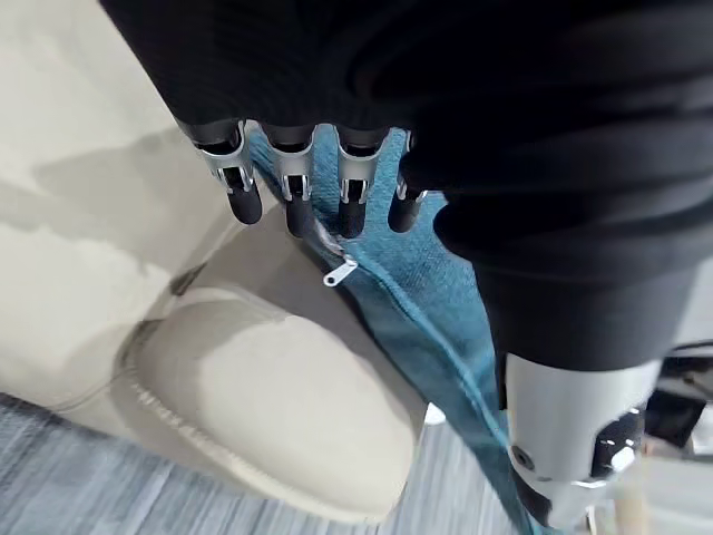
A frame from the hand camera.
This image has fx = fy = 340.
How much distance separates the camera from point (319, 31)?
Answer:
5.4 centimeters
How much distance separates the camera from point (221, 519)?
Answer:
61.1 centimeters
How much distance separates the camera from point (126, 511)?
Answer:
50.3 centimeters
